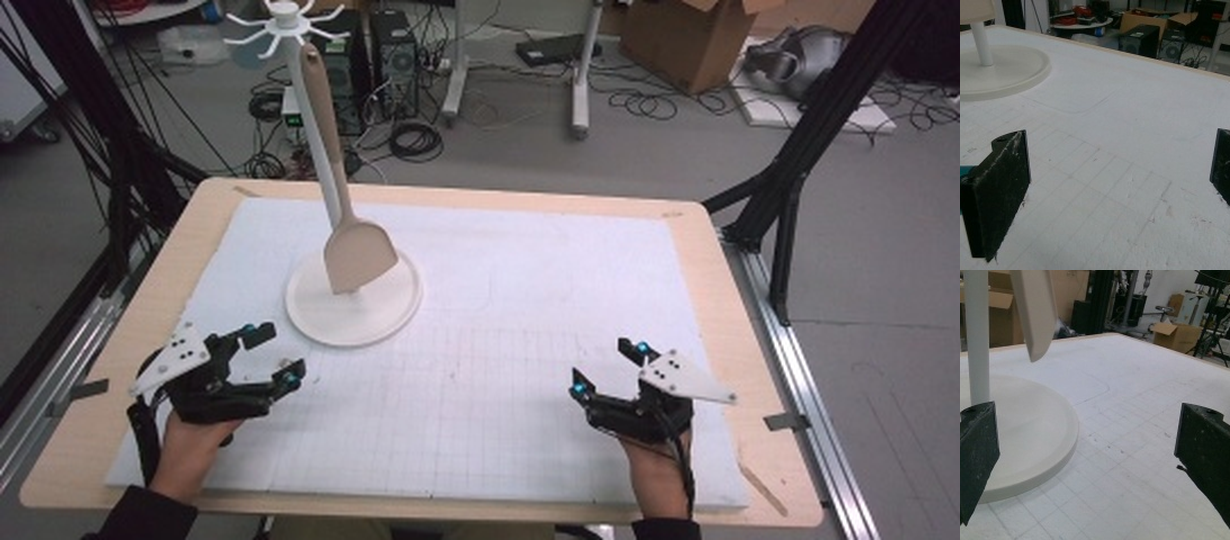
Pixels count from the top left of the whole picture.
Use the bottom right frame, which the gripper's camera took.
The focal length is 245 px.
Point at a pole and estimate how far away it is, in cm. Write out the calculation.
Position in the image: (976, 337)
Edges: (967, 337), (988, 336)
Size in pixels = √((988 - 967)² + (337 - 336)²) = 21 px
Real size ≈ 1.8 cm
Depth = focal length · real size / size in pixels = 245 · 1.8 / 21 = 21.0 cm
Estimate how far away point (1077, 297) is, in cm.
338.8
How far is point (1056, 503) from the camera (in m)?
0.188
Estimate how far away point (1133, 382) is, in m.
0.415
